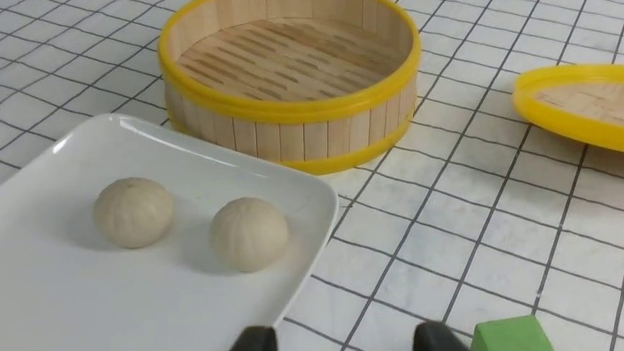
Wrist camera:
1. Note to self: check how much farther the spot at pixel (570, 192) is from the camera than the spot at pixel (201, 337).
Approx. 10.5 cm.
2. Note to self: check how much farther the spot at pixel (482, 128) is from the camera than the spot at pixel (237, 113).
Approx. 7.5 cm.
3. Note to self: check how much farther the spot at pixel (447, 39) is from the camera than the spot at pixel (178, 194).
Approx. 19.4 cm.
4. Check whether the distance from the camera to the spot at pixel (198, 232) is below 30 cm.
Nope.
